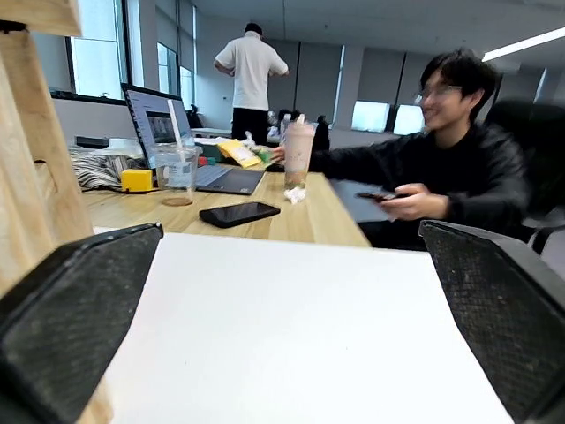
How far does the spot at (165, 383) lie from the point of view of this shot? around 18.2 cm
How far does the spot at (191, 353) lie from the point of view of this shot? around 20.7 cm
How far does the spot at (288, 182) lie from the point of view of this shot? around 83.0 cm
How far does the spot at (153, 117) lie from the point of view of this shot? around 75.5 cm
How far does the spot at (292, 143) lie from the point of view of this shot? around 77.5 cm
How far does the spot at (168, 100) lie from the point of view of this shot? around 85.8 cm
